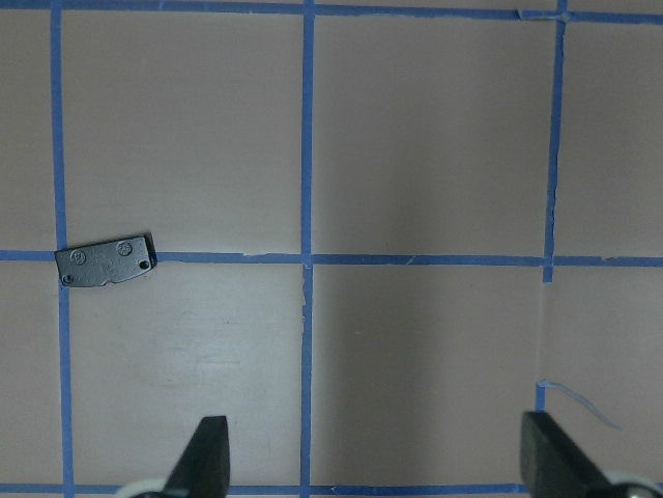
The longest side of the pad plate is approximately 0.092 meters.
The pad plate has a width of 0.042 meters.
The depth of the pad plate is 0.461 meters.
